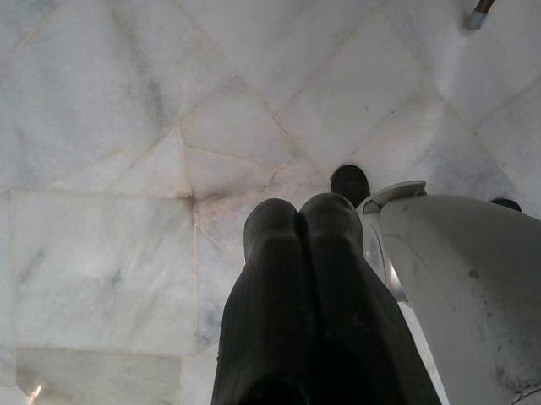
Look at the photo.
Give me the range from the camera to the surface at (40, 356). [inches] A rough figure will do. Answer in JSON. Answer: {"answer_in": 27}
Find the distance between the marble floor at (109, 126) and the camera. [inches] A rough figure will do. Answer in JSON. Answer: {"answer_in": 25}
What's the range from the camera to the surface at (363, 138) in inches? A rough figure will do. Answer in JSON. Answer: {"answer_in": 24}
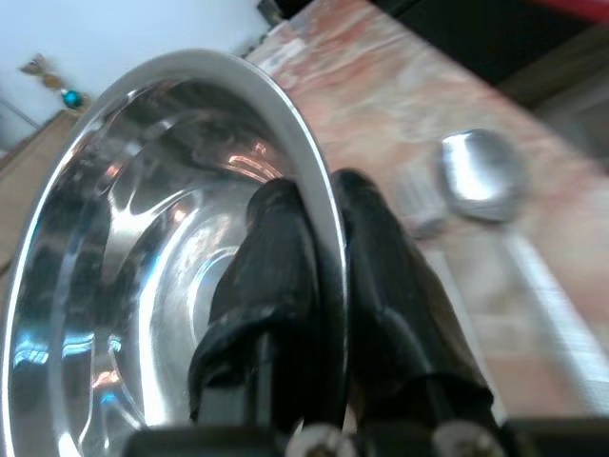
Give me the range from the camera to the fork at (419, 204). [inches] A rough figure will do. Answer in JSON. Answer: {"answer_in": 9}
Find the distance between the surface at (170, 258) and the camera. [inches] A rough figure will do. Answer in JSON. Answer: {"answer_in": 6}
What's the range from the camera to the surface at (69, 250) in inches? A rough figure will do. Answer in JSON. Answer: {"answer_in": 6}
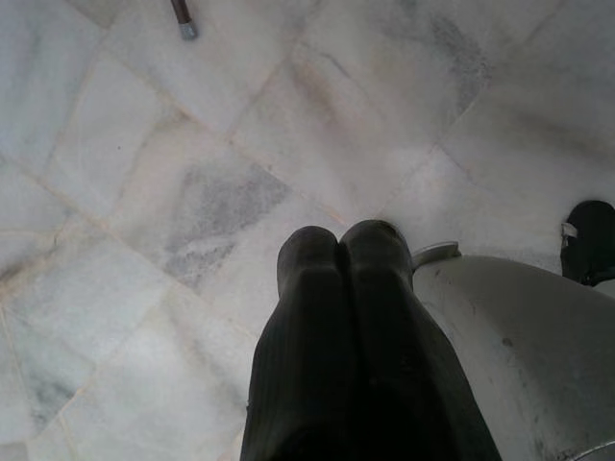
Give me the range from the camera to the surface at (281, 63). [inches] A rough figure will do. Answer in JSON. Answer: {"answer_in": 24}
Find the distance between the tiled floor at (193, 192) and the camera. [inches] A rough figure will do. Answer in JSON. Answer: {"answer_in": 26}
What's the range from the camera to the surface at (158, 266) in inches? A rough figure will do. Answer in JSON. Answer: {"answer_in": 26}
